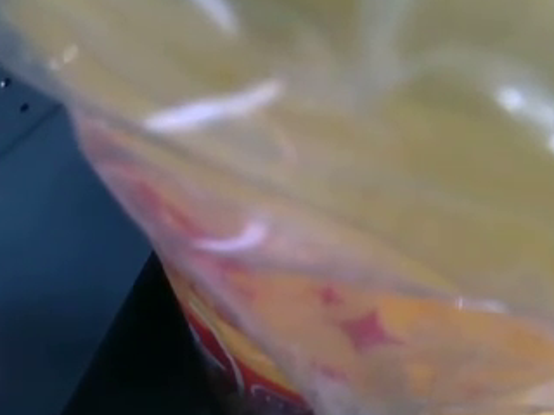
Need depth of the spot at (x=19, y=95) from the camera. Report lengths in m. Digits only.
0.322
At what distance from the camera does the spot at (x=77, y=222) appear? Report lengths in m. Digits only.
0.315
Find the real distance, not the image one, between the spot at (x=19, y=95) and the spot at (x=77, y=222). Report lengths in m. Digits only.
0.080
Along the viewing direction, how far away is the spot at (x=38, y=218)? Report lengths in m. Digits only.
0.317
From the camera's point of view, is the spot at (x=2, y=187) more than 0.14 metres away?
yes
